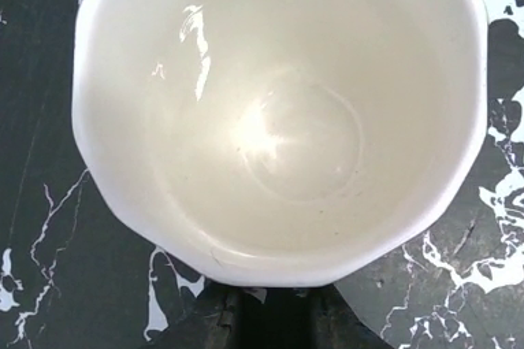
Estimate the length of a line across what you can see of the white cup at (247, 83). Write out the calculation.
Physical size ≈ 7.7 cm
Endpoints: (73, 83), (485, 83)
Apparent size = 485 - 73 = 412 px
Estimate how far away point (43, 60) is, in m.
0.256
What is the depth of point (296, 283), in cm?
10.9
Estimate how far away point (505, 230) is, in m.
0.243
